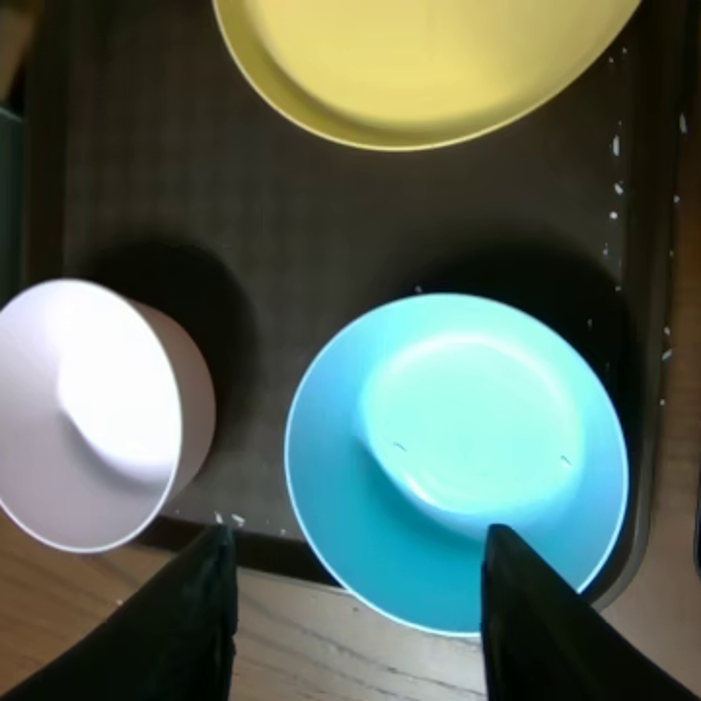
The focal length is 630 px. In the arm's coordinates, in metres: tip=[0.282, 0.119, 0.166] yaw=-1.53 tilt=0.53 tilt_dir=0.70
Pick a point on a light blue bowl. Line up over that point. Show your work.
Light blue bowl: pixel (454, 425)
Where the gripper would land: (495, 429)
Offset right in the picture ~ -0.017 m
Offset up in the picture ~ 0.001 m
Picture right, in the arm's axes = (cos(yaw), sin(yaw)) = (cos(-1.53), sin(-1.53)) = (0.041, -0.999)
Picture up, in the arm's axes = (-sin(yaw), cos(yaw)) = (0.999, 0.041)
Move = offset right * picture right + offset up * picture up = -0.017 * (0.041, -0.999) + 0.001 * (0.999, 0.041) = (0.000, 0.017) m
Goal = tip + move = (0.282, 0.119) + (0.000, 0.017) = (0.282, 0.136) m
Distance to move = sqrt(0.000**2 + 0.017**2) = 0.017 m
Lined up already (within 0.02 m)? 0.017 < 0.02, so yes
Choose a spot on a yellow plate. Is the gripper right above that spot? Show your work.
Yellow plate: pixel (392, 74)
Where the gripper would land: (495, 429)
Offset right in the picture ~ -0.044 m
Offset up in the picture ~ 0.147 m
Picture right, in the arm's axes = (cos(yaw), sin(yaw)) = (cos(-1.53), sin(-1.53)) = (0.041, -0.999)
Picture up, in the arm's axes = (-sin(yaw), cos(yaw)) = (0.999, 0.041)
Move = offset right * picture right + offset up * picture up = -0.044 * (0.041, -0.999) + 0.147 * (0.999, 0.041) = (0.145, 0.050) m
Goal = tip + move = (0.282, 0.119) + (0.145, 0.050) = (0.427, 0.169) m
Distance to move = sqrt(0.145**2 + 0.050**2) = 0.153 m
Lined up (within 0.02 m)? 0.153 >= 0.02, so no
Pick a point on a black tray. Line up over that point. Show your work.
Black tray: pixel (259, 226)
Where the gripper would land: (495, 429)
Offset right in the picture ~ -0.108 m
Offset up in the picture ~ 0.086 m
Picture right, in the arm's axes = (cos(yaw), sin(yaw)) = (cos(-1.53), sin(-1.53)) = (0.041, -0.999)
Picture up, in the arm's axes = (-sin(yaw), cos(yaw)) = (0.999, 0.041)
Move = offset right * picture right + offset up * picture up = -0.108 * (0.041, -0.999) + 0.086 * (0.999, 0.041) = (0.081, 0.111) m
Goal = tip + move = (0.282, 0.119) + (0.081, 0.111) = (0.363, 0.230) m
Distance to move = sqrt(0.081**2 + 0.111**2) = 0.137 m
Lined up already (within 0.02 m)? 0.137 >= 0.02, so no
